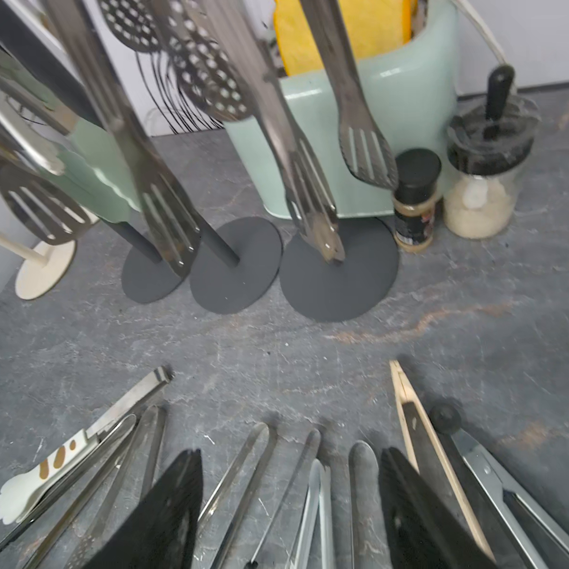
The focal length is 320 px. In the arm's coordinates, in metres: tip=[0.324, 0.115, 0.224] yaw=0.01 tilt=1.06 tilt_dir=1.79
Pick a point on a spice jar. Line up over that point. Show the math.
Spice jar: pixel (417, 196)
Where the gripper would land: (379, 484)
Error right in the image ≈ 0.071 m
Error up in the image ≈ 0.195 m
Image right, in the arm's axes = (cos(yaw), sin(yaw)) = (cos(0.01), sin(0.01)) = (1.000, 0.010)
Image up, in the arm's axes = (-sin(yaw), cos(yaw)) = (-0.010, 1.000)
Move = error right × image right + error up × image up = 0.071 × (1.000, 0.010) + 0.195 × (-0.010, 1.000) = (0.069, 0.196) m
Target = tip + move = (0.324, 0.115) + (0.069, 0.196) = (0.393, 0.311) m
Length of the move = √(0.069² + 0.196²) = 0.208 m
Already lined up (within 0.02 m)? 0.208 ≥ 0.02, so no
